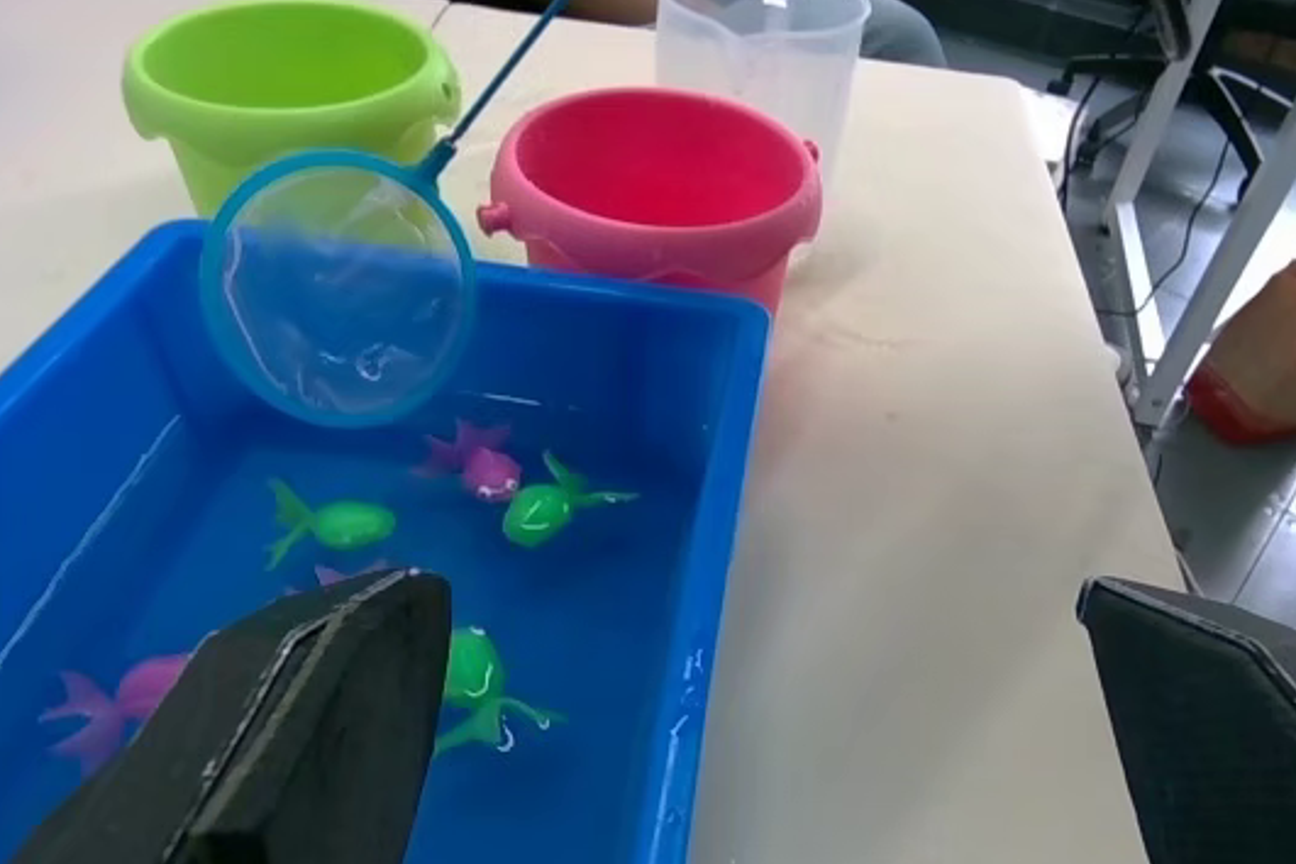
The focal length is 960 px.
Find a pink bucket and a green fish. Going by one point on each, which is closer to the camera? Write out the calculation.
Pink bucket: pixel (633, 184), depth ≈ 36.7 cm
Green fish: pixel (345, 525), depth ≈ 27.4 cm
Compare the depths: 27.4 < 36.7
Closer to the camera: green fish
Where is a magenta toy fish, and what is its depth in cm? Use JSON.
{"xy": [491, 477], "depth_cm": 28.9}
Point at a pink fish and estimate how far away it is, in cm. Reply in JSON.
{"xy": [135, 687], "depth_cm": 23.9}
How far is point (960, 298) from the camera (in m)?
0.441
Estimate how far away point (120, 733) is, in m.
0.230
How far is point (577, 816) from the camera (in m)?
0.220
